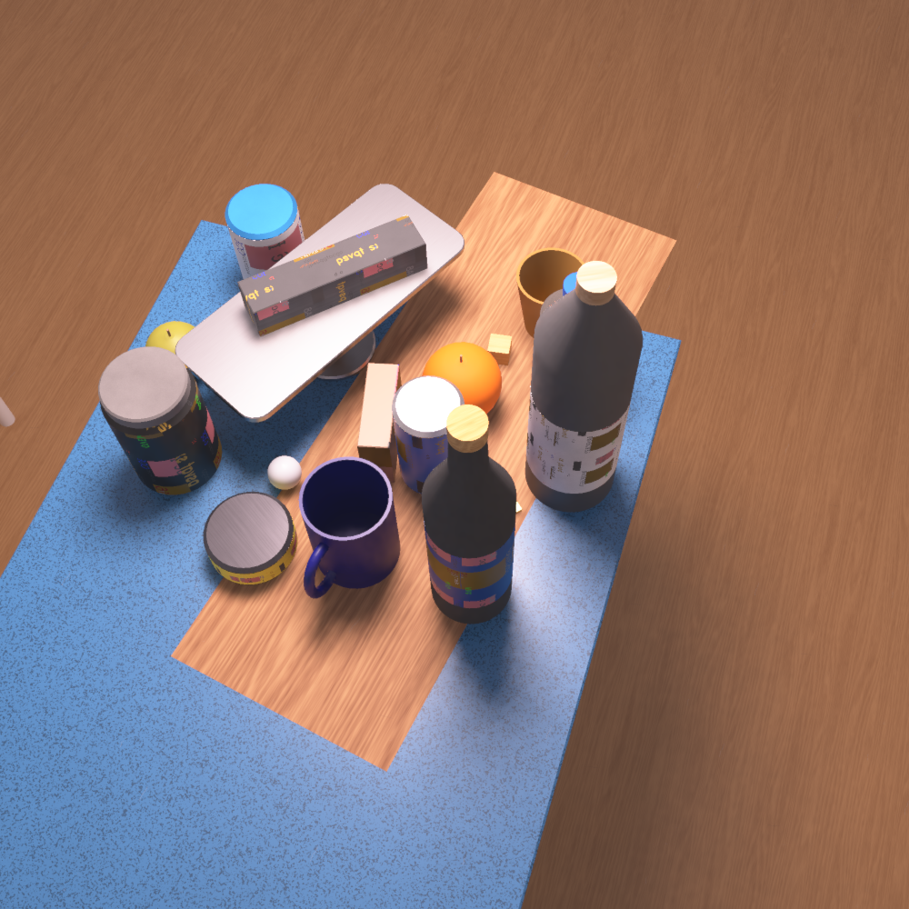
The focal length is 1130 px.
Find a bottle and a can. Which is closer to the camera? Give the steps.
Bottle: pixel (469, 523), depth ≈ 87.0 cm
Can: pixel (250, 538), depth ≈ 105.1 cm
Compare the depths: 87.0 < 105.1
Closer: bottle
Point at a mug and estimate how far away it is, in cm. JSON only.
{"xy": [347, 512], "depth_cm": 109.4}
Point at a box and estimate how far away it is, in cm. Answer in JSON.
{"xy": [379, 418], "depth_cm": 106.9}
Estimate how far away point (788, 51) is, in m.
2.575
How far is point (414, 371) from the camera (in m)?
1.179
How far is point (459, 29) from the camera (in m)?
2.635
